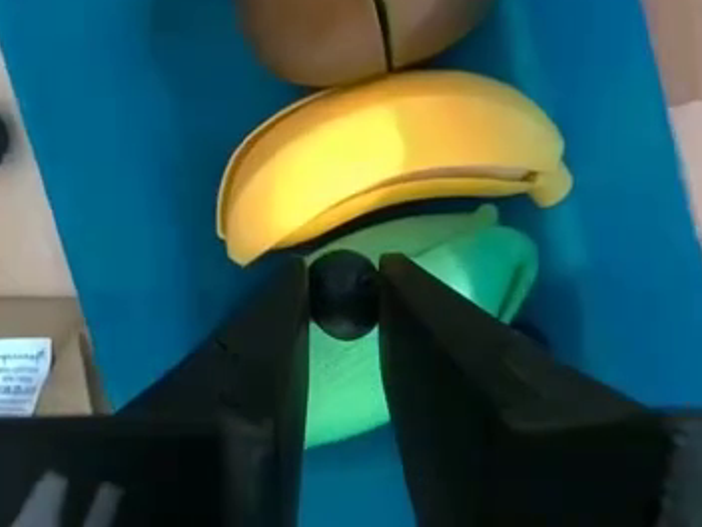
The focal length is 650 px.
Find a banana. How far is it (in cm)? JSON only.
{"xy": [391, 162], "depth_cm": 16.0}
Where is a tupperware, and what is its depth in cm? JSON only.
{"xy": [76, 30], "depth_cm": 16.3}
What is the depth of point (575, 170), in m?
0.171
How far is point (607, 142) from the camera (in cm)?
15.0
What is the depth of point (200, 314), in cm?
19.9
